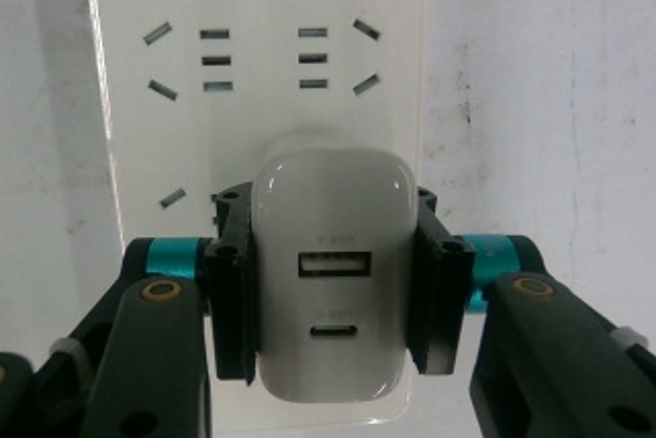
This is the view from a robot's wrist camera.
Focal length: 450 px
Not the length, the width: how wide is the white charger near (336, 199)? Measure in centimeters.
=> 3.0 cm
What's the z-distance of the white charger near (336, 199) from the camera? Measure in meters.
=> 0.088 m
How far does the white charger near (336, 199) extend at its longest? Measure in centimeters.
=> 5.5 cm
